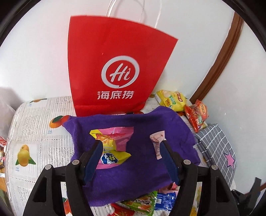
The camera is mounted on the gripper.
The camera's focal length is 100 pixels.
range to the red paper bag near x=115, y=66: 0.187 m.
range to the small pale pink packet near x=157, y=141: 0.273 m.
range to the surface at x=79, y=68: 0.165 m.
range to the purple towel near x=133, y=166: 0.231 m.
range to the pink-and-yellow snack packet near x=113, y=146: 0.196 m.
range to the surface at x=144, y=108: 0.389 m.
